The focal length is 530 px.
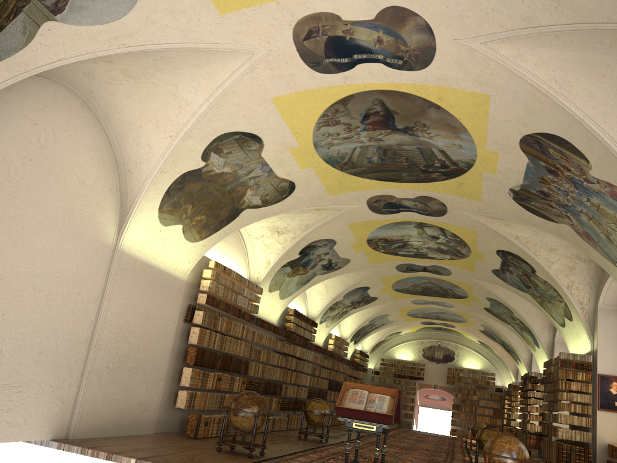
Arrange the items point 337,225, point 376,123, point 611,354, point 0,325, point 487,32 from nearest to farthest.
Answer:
1. point 487,32
2. point 0,325
3. point 376,123
4. point 611,354
5. point 337,225

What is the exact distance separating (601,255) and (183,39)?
9.99 meters

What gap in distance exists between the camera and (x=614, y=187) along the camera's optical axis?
9672 mm

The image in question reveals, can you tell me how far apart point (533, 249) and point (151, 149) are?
36.7 feet

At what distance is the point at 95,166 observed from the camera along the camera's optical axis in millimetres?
11122

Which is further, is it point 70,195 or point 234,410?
point 234,410

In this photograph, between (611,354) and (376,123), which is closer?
(376,123)

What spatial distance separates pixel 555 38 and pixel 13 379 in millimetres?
10443

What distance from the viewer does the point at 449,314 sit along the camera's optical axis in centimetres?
3356

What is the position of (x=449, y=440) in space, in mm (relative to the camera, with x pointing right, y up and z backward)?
(8181, -11504, -30931)

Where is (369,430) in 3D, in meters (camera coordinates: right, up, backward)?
(1.30, -4.05, -11.48)

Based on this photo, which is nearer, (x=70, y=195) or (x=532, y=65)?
(x=532, y=65)

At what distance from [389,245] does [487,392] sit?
24133mm

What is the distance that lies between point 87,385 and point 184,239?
14.4ft

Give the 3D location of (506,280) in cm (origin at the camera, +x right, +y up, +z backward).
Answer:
(747, -143, -2017)

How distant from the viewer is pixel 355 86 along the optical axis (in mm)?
10487

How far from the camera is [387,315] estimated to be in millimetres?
33944

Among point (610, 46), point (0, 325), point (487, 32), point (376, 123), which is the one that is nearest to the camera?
point (610, 46)

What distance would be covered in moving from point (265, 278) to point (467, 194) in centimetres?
799

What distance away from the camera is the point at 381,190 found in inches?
608

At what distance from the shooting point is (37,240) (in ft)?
32.1

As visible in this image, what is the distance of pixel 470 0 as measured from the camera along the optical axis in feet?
25.0

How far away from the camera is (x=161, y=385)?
14.0 m
